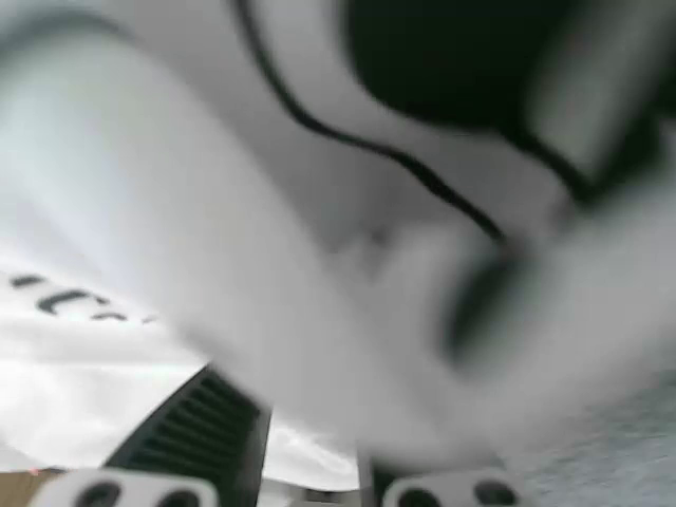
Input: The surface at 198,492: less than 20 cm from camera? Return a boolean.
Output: True
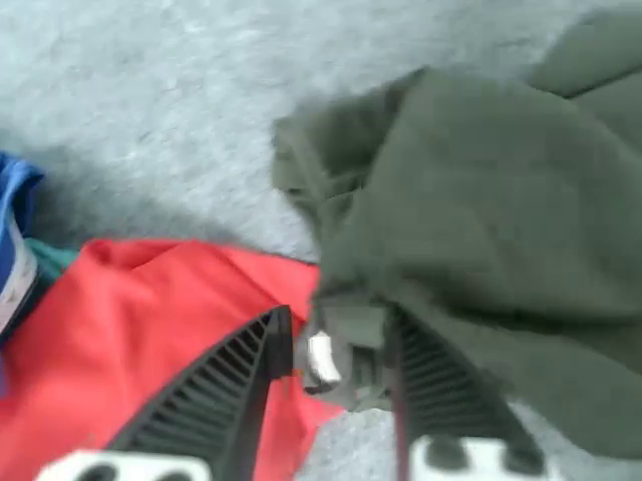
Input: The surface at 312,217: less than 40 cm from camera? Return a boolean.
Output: True
